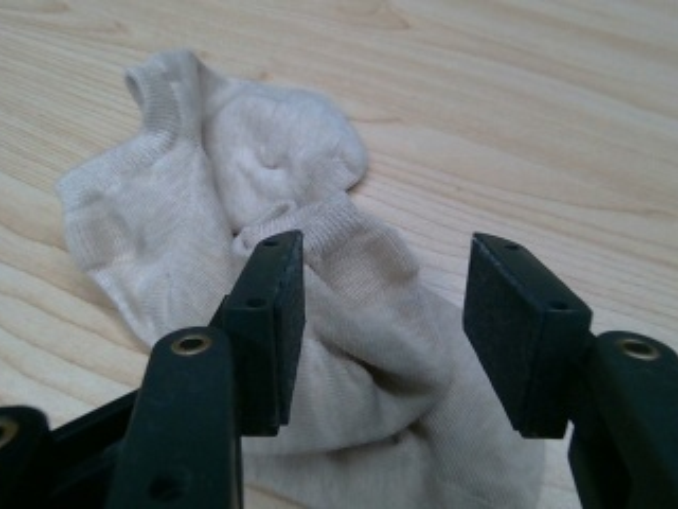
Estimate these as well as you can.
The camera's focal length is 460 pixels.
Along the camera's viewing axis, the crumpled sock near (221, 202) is 7 inches out.
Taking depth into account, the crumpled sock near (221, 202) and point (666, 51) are 9 inches apart.
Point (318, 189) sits 7 inches from the camera.
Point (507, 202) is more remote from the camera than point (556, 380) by 4 inches.
